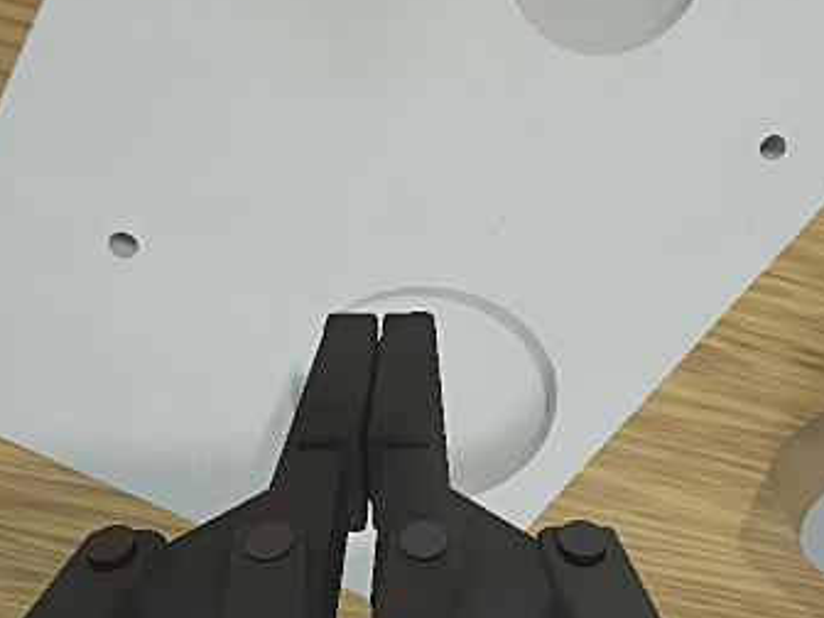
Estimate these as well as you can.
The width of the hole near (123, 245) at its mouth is 0.2 inches.
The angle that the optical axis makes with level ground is 59°.
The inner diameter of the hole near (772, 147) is 0.2 inches.
